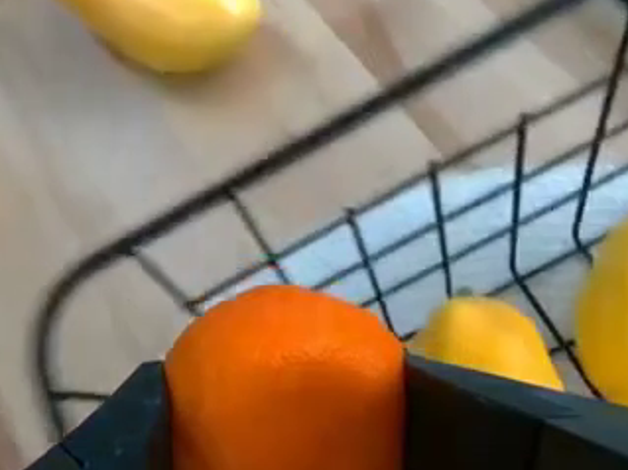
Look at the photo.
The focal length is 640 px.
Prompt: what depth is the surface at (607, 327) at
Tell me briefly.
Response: I'd say 21.1cm.

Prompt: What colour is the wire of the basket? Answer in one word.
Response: Black

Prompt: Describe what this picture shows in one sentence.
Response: A gripper holds an orange over a black wire basket on a wooden surface, with yellow fruit-like objects nearby.

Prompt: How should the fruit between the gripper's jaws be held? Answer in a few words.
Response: Firmly but gently, without crushing it.

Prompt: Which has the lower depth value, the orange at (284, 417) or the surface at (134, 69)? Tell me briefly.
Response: The closer one is the orange at (284, 417).

